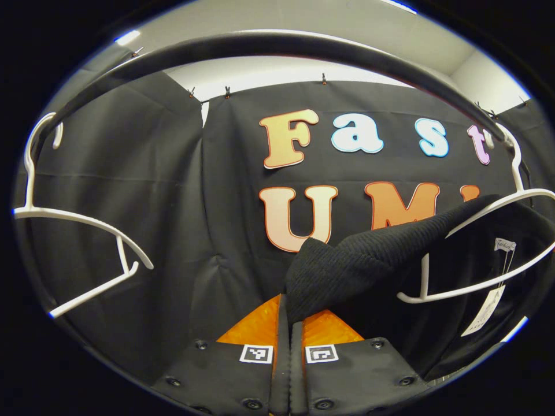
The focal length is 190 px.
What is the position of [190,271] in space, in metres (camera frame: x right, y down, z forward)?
(-0.382, 0.310, 0.695)

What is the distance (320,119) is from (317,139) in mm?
134

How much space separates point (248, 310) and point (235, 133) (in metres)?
1.081

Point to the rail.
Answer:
(291, 43)

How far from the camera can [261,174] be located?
846 mm

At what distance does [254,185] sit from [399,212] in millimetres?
658

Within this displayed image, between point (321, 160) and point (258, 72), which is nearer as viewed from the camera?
point (321, 160)

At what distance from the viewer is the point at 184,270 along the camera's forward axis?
2.204ft

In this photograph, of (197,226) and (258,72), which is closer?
(197,226)

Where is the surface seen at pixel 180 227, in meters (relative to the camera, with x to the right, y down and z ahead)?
(-0.417, 0.091, 0.708)

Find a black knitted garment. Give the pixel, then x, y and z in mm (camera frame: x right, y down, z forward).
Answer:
(360,260), at (58, 42, 116)

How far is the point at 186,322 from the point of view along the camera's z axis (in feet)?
1.905

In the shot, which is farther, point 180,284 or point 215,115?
point 215,115

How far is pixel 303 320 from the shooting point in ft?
0.309

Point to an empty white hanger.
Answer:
(76, 218)

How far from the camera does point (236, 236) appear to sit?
85.7 centimetres

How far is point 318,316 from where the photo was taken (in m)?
0.098

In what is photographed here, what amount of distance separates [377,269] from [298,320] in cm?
6.9

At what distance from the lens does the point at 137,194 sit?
1.728 feet

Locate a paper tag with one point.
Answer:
(484,312)

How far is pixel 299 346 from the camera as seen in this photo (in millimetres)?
65
